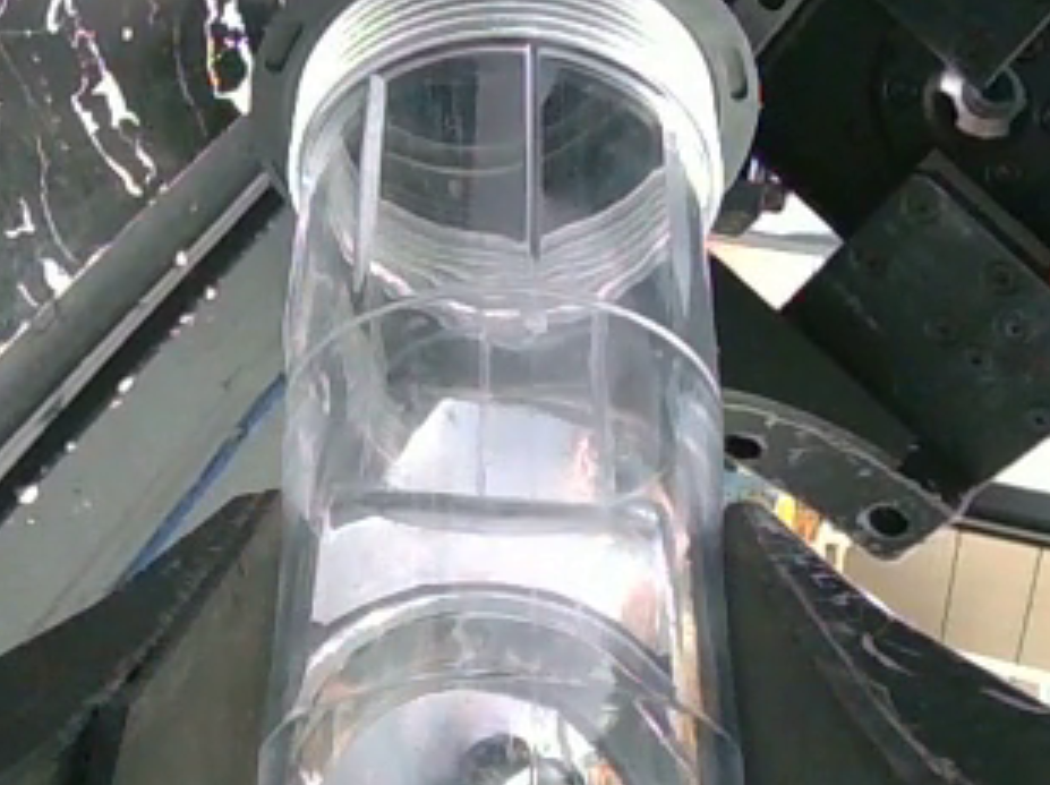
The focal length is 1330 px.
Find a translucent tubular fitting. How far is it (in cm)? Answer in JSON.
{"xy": [501, 769], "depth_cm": 11.1}
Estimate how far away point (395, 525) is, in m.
0.123
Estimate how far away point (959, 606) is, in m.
4.933
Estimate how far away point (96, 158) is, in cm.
39.7
